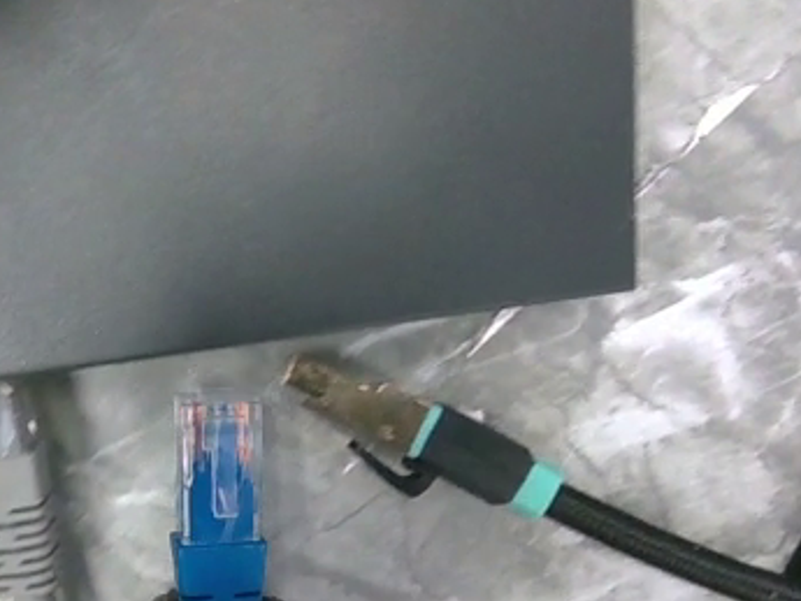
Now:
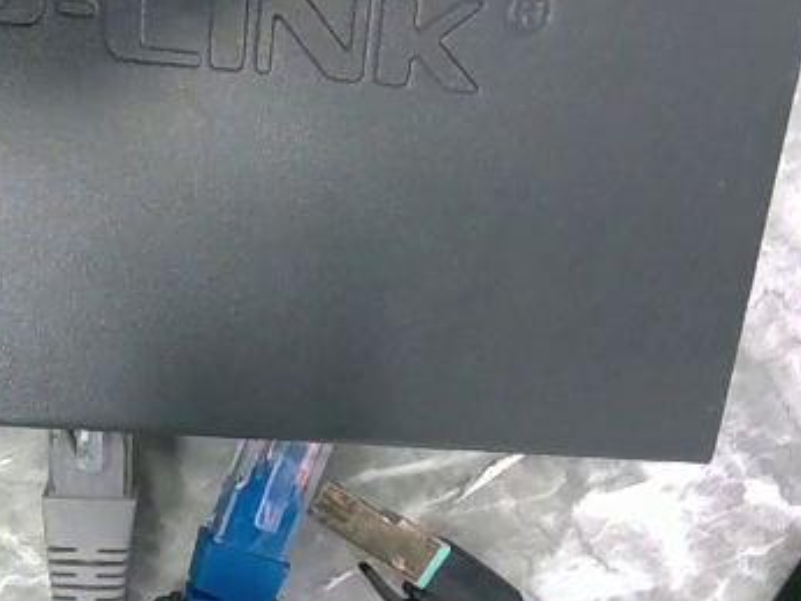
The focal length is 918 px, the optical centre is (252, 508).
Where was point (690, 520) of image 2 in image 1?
[740, 338]
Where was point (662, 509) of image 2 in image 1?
[706, 329]
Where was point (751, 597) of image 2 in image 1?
out of view
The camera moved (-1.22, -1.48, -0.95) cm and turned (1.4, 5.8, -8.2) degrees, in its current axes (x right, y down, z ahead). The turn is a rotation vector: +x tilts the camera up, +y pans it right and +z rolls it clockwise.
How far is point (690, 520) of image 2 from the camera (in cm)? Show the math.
In image 1: (740, 338)
Lens distortion: small
With the camera's turn undone = (740, 338) rotated by (-1.4, -5.8, 8.2) degrees = (642, 430)
Parallax in y = 430 − 520 = -90 px
Pixels from centre = 430 − 508 = -78 px
Depth = (focal length × move down − pixels from centre × move ahead) ÷ parallax = (918 × (-1.48) − (-78) × (-0.95)) ÷ (-90) = (-1358.64 − 74.1) ÷ (-90) = -1432.74 ÷ (-90) = 15.9 cm
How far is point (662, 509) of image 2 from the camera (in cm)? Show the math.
In image 1: (706, 329)
Lens distortion: small
With the camera's turn undone = (706, 329) rotated by (-1.4, -5.8, 8.2) degrees = (612, 416)
Parallax in y = 416 − 509 = -93 px
Pixels from centre = 416 − 508 = -92 px
Depth = (focal length × move down − pixels from centre × move ahead) ÷ parallax = (918 × (-1.48) − (-92) × (-0.95)) ÷ (-93) = (-1358.64 − 87.4) ÷ (-93) = -1446.04 ÷ (-93) = 15.5 cm
